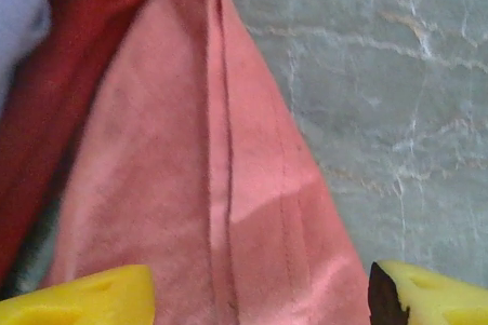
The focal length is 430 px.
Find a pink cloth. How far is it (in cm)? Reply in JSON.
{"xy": [197, 185], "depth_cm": 13.0}
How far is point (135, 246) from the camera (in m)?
0.128
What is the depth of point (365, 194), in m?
0.136
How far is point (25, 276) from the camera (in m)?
0.124
